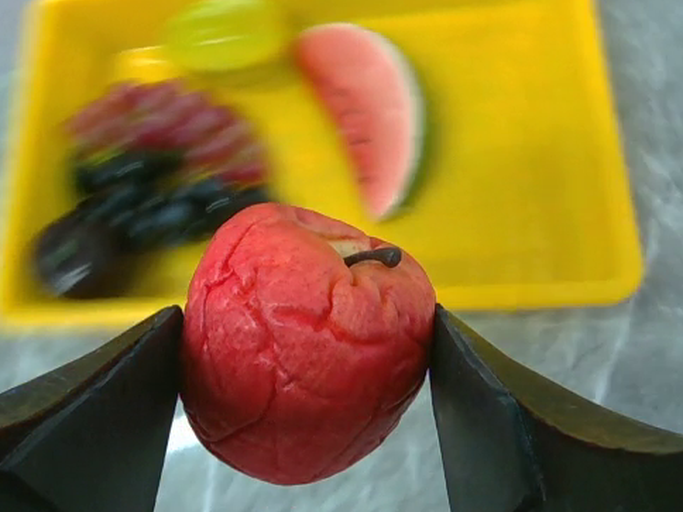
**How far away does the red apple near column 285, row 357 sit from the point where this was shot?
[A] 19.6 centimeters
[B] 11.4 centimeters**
[B] 11.4 centimeters

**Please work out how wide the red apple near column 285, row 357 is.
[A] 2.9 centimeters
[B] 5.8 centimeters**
[B] 5.8 centimeters

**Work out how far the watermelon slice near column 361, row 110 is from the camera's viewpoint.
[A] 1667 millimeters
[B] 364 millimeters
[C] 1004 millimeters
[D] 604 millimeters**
[B] 364 millimeters

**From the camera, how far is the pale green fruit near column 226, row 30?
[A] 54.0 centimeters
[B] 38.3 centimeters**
[B] 38.3 centimeters

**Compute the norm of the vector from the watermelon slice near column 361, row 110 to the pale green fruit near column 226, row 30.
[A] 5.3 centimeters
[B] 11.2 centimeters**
[B] 11.2 centimeters

